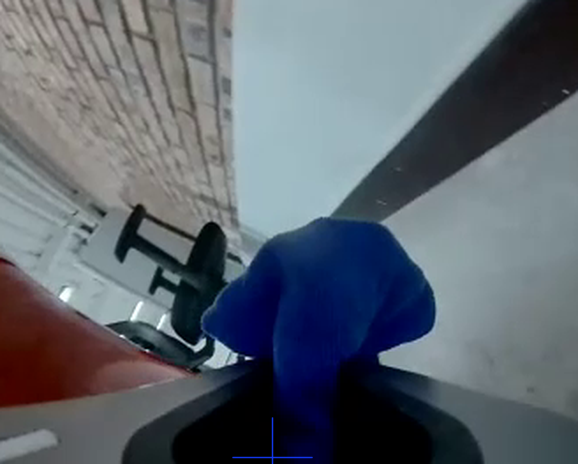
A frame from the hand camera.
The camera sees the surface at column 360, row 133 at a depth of 331 mm.
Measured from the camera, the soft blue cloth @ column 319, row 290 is 93 mm away.
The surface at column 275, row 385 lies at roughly 92 mm from the camera.
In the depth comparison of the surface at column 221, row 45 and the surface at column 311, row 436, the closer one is the surface at column 311, row 436.
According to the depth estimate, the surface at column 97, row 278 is 1705 mm from the camera.
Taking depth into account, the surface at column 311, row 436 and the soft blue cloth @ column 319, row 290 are 56 mm apart.
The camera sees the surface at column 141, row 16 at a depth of 321 mm.
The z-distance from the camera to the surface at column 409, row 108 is 256 mm.
